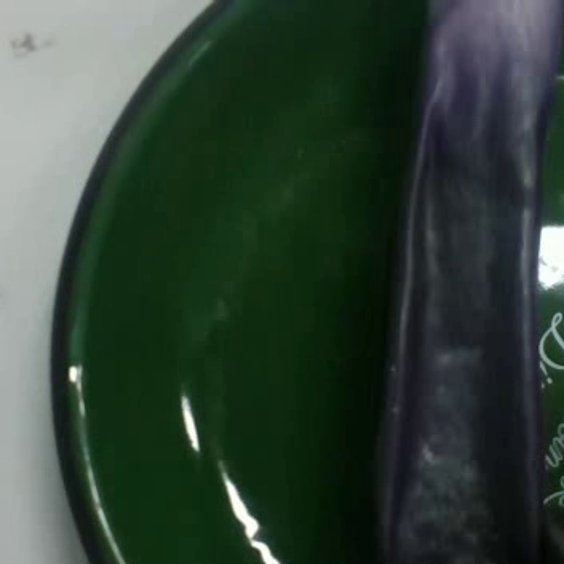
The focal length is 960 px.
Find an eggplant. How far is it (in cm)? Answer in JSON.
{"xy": [462, 435], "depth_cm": 17.5}
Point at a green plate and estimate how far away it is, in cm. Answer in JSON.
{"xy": [221, 328], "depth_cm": 22.5}
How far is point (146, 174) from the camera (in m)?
0.209
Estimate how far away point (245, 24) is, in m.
0.206
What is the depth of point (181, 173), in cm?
21.4
